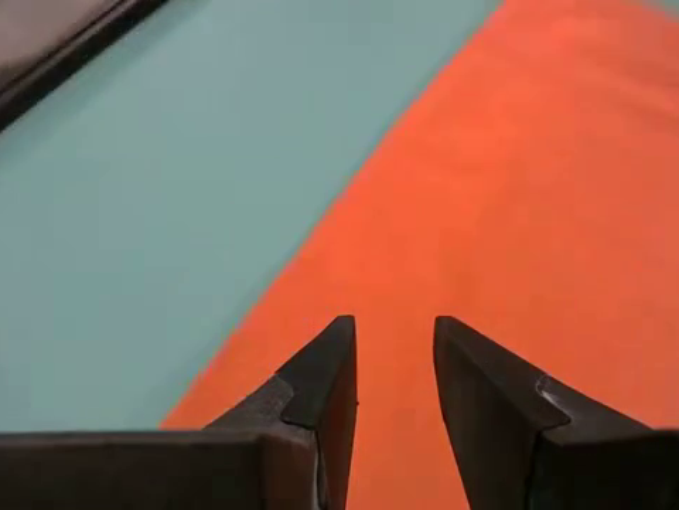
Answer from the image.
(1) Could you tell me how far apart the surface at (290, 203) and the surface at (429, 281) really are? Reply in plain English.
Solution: About 11.4 cm apart.
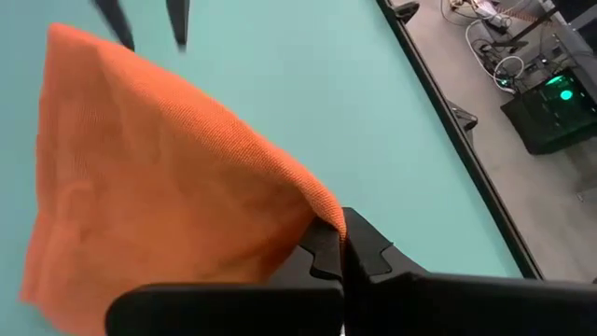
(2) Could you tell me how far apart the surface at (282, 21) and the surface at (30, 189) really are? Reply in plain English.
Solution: About 37.2 cm apart.
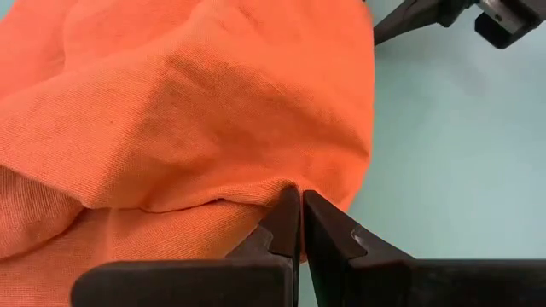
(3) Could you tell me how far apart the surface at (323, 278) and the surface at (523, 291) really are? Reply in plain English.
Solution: About 4.7 cm apart.
